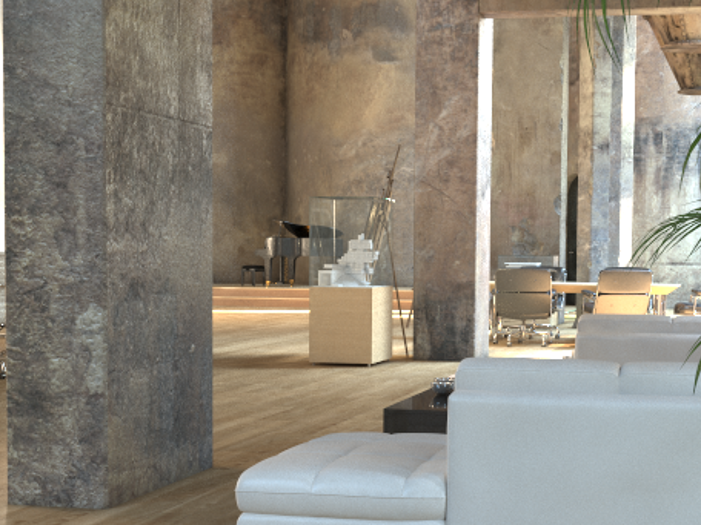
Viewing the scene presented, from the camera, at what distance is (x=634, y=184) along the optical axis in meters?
25.7

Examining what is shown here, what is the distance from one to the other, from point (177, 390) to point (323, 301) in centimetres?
620

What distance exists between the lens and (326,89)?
90.6ft

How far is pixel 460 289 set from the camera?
42.5 feet

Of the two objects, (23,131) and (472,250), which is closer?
(23,131)

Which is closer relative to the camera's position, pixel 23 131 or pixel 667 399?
pixel 667 399

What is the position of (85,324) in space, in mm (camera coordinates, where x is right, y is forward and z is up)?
(-1060, 5546, -255)

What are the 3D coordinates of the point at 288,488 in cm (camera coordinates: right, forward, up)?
(-20, 428, -72)

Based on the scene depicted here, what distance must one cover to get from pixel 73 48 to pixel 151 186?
0.69m

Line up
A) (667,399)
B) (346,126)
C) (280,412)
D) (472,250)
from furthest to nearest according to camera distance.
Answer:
(346,126) → (472,250) → (280,412) → (667,399)

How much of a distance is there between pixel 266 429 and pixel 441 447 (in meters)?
3.36

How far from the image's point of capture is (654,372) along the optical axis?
161 inches

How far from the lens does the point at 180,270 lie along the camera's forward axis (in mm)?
6226

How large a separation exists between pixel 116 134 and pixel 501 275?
967 cm

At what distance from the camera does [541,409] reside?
4.07 meters

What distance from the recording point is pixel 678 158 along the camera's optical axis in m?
25.4

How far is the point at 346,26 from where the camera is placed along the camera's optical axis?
27.3 m

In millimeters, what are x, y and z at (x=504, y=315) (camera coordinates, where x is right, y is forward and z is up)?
(1737, 15092, -598)

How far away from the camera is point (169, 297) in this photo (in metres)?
6.11

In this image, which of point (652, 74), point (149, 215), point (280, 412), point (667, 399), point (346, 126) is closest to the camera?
point (667, 399)

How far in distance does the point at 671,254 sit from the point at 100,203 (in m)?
21.2

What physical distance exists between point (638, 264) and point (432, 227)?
1349cm

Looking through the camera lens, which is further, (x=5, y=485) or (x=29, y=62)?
(x=5, y=485)
